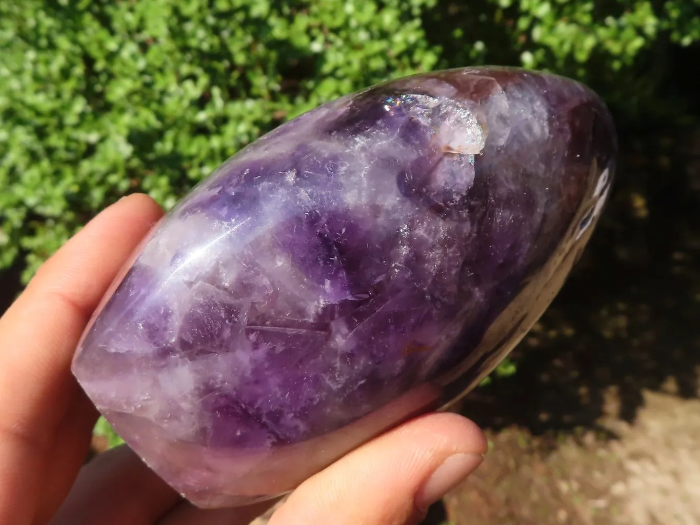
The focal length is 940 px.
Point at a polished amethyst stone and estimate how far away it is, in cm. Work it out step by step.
Location: (345, 277)
Endpoints: (119, 432), (602, 105)
Apparent span = sqrt((602 - 119)^2 + (432 - 105)^2) = 583 px
True span ≈ 11.0 cm
Depth = focal length * true span / apparent span = 940 * 11.0 / 583 = 17.7 cm
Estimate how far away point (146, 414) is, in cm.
17.6
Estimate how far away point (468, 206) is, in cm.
17.5
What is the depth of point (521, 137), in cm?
17.9
